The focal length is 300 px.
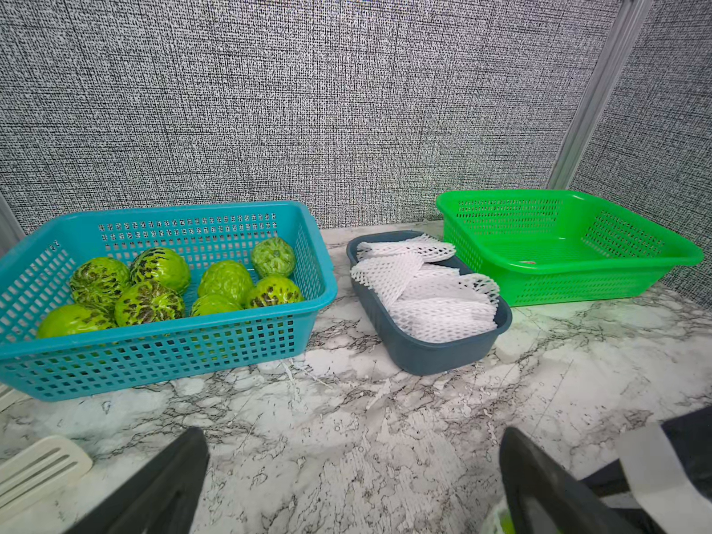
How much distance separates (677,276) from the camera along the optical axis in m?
0.599

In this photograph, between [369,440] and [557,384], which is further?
[557,384]

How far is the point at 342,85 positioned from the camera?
0.555 m

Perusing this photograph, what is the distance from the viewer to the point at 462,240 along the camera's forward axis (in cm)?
49.3

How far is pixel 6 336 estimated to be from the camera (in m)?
0.282

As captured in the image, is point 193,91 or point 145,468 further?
point 193,91

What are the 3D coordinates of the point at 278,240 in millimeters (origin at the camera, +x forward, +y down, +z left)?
(455, -38, 120)

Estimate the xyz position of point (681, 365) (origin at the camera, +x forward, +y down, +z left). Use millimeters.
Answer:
(415, 125, -438)

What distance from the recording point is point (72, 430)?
0.276 m

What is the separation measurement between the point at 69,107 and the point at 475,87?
2.387ft

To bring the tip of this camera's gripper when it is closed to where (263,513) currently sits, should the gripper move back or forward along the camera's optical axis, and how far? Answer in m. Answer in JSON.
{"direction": "forward", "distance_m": 0.146}

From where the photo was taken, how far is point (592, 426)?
0.331 m

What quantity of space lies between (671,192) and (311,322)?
2.459 feet

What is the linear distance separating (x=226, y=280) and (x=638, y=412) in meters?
0.512

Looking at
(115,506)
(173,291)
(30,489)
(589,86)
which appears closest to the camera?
(115,506)

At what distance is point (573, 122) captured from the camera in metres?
0.749

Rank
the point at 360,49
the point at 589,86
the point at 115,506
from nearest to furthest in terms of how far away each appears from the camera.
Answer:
the point at 115,506 < the point at 360,49 < the point at 589,86

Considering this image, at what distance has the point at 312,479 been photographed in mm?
264

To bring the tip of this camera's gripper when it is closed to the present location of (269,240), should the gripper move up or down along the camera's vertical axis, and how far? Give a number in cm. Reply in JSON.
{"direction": "up", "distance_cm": 8.8}

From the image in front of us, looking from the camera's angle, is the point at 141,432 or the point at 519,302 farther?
the point at 519,302

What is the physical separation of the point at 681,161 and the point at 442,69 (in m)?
0.483

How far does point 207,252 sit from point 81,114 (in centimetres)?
28.3

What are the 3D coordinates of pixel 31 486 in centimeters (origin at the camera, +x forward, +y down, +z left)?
(23.9, 17.3, 27.4)

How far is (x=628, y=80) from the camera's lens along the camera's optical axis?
66.1 cm

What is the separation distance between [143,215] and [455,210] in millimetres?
538

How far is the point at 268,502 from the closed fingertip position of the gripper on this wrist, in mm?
216

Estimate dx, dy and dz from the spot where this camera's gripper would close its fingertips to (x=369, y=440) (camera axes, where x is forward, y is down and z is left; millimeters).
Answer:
(201, 110, -16)
